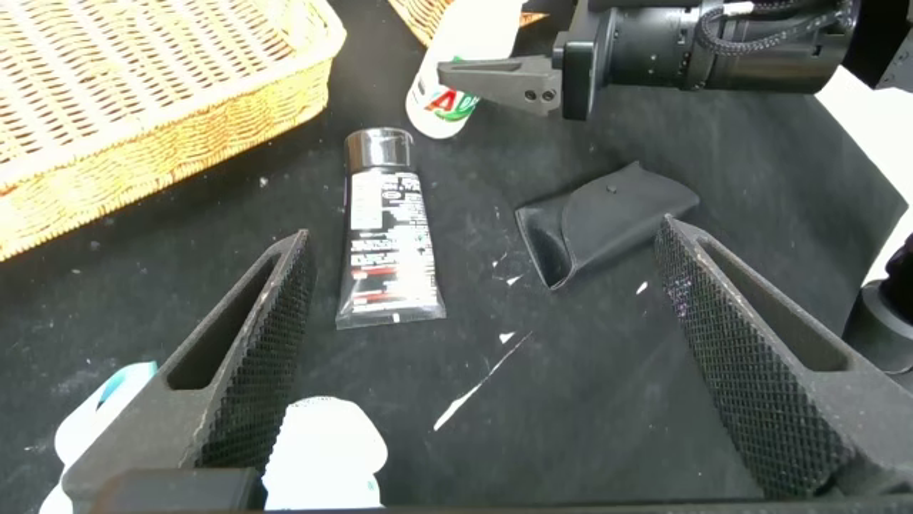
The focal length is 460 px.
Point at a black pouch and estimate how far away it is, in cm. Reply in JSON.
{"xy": [588, 226], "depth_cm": 37.2}
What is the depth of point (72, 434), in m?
0.192
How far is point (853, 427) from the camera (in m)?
0.069
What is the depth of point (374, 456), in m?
0.202
